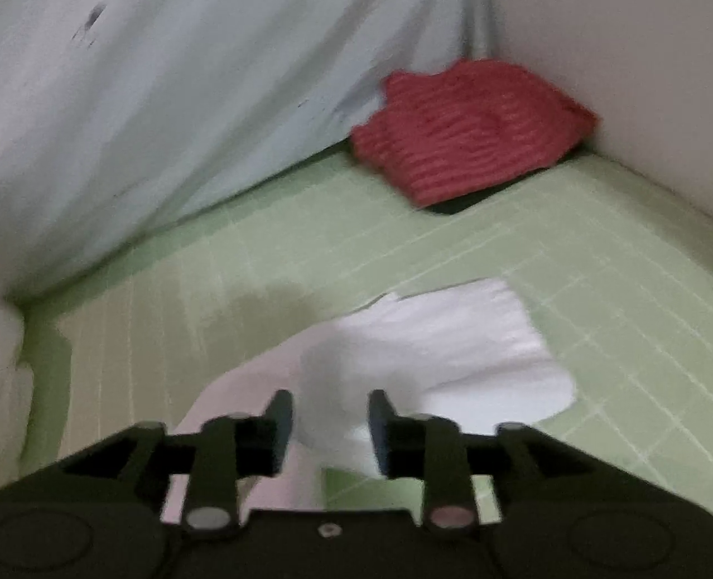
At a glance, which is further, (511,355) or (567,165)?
(567,165)

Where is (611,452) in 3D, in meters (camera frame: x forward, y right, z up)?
(0.189, 0.144, -0.090)

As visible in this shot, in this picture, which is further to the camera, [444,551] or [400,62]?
[400,62]

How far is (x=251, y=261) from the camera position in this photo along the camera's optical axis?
0.41 metres

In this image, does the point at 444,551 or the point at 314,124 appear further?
the point at 314,124

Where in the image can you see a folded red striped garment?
(469, 148)

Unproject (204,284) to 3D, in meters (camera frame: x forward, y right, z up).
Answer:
(0.393, -0.150, 0.006)

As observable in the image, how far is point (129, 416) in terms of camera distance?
0.907ft

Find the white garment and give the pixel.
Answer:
(465, 332)

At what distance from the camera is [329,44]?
442 mm

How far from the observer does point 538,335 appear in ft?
0.82

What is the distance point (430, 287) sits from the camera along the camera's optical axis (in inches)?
12.69

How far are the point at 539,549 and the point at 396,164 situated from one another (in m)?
0.43

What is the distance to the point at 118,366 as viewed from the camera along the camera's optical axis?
0.33 meters

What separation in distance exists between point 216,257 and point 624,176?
46.9 centimetres

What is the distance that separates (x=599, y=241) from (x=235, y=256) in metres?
0.35

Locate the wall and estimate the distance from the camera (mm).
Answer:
(631, 21), 285 mm

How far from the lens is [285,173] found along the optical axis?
0.57 metres

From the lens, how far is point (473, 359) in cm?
23.0

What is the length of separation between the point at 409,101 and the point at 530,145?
15.3cm
